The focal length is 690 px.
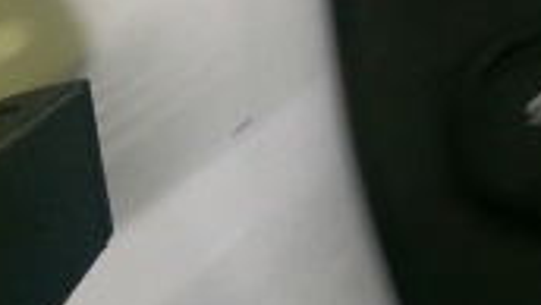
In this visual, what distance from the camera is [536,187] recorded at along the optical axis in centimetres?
11.7

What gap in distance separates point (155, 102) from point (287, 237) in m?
0.04

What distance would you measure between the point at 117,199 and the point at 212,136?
0.02m

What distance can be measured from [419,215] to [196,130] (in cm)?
5.2

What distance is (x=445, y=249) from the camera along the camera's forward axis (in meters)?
0.12

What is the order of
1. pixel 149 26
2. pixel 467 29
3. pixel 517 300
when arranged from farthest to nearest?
pixel 149 26
pixel 467 29
pixel 517 300

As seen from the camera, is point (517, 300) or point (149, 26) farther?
point (149, 26)

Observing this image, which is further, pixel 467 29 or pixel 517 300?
pixel 467 29

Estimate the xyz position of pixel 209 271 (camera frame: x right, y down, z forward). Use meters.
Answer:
(-0.011, 0.024, 0.141)

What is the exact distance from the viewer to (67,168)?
0.08 metres

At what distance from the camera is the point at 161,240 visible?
14.4cm

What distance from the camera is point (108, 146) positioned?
15.2cm

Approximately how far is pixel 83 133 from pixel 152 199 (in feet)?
0.22

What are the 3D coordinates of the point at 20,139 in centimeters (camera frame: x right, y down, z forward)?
(-2.4, -0.1, 7.3)

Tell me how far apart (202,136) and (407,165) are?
4.5 centimetres

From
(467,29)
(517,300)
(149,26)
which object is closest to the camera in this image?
(517,300)

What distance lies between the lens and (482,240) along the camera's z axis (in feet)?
0.40

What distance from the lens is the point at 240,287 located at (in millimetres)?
139

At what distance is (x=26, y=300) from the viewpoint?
7.5cm

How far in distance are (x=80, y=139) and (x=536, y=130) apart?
0.08m

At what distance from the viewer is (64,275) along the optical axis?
0.08 meters

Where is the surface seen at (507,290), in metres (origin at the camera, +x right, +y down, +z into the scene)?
(0.042, 0.025, 0.118)
